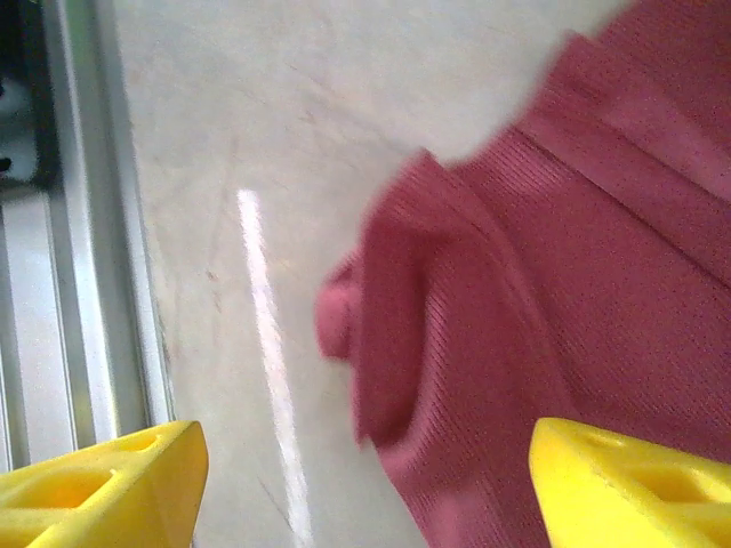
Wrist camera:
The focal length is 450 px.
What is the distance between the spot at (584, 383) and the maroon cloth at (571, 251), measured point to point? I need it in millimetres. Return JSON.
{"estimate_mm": 41}
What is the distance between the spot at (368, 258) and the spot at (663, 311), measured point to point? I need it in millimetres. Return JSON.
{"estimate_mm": 91}
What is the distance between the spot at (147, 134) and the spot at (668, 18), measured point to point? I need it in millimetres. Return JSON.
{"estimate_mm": 183}
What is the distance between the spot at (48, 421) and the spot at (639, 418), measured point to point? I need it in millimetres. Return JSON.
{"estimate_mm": 205}
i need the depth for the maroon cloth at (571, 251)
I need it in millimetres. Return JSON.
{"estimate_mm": 141}
